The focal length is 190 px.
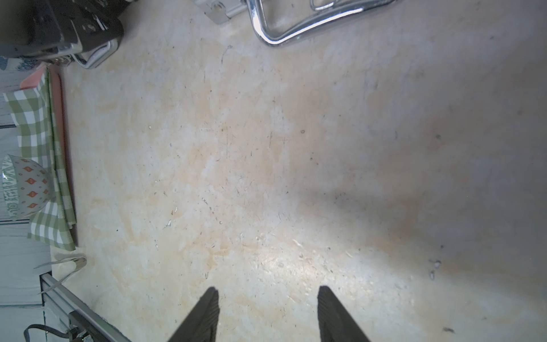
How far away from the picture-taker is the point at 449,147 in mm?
107

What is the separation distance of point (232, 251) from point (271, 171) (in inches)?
3.39

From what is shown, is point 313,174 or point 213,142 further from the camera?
point 213,142

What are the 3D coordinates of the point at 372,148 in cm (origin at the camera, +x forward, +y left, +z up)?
(12.5, -6.6, 1.7)

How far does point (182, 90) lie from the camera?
20.6cm

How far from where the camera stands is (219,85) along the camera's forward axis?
0.181 metres

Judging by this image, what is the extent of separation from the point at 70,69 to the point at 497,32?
535 millimetres

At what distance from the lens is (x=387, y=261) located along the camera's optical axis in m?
0.125

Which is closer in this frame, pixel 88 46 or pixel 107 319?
pixel 88 46

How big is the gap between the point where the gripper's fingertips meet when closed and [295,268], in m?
0.068

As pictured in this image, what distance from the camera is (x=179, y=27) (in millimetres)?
202

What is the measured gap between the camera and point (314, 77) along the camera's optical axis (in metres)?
0.139

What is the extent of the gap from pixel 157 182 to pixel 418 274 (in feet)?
0.876

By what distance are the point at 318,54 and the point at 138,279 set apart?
34.5 centimetres

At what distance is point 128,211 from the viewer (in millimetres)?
279

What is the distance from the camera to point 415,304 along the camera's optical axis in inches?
4.69

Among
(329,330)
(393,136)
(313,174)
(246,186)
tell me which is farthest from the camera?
(246,186)

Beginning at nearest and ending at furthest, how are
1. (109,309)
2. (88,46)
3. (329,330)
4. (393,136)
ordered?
(329,330) < (393,136) < (88,46) < (109,309)

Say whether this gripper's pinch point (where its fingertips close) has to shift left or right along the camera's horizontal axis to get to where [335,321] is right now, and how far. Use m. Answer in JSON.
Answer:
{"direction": "right", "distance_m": 0.023}

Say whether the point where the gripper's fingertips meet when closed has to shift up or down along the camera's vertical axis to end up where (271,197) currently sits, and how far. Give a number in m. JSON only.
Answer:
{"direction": "up", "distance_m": 0.034}

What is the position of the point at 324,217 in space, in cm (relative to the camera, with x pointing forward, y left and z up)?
(14.3, -4.0, -2.8)

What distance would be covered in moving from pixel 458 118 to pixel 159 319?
360 millimetres

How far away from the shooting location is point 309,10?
0.450 feet

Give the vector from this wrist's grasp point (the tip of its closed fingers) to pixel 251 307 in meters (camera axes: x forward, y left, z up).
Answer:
(0.086, 0.018, -0.064)

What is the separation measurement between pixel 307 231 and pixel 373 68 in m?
0.114

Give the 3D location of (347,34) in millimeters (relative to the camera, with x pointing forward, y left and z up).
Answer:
(127, -51, 89)
